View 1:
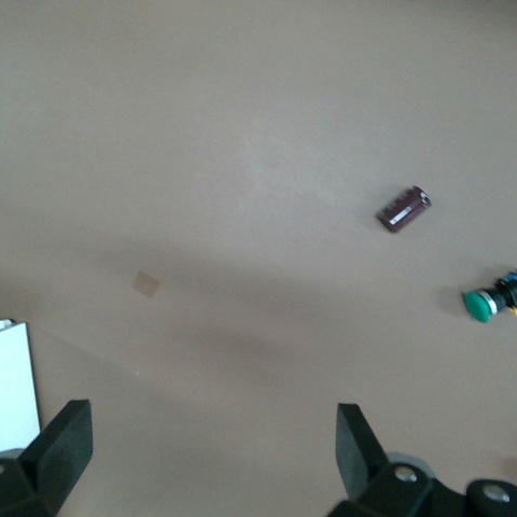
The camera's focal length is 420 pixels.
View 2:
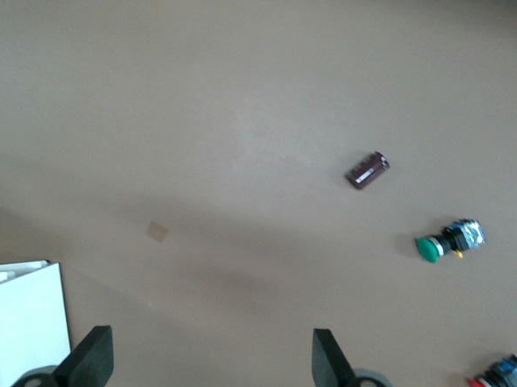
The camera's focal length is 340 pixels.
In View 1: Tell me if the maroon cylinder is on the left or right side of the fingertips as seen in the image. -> right
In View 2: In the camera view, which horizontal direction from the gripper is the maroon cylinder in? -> right
